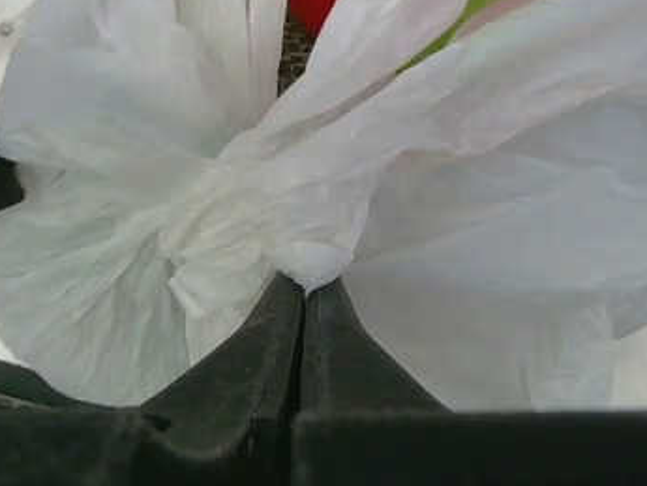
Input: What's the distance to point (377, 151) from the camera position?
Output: Around 13.9 centimetres
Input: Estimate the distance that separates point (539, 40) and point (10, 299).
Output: Around 13.1 centimetres
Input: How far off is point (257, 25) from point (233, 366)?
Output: Around 8.2 centimetres
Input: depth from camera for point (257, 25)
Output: Around 15.0 centimetres
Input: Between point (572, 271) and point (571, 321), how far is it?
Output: Around 1.6 centimetres
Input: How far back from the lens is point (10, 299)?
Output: Around 17.0 centimetres
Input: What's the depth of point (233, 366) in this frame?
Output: Around 9.6 centimetres
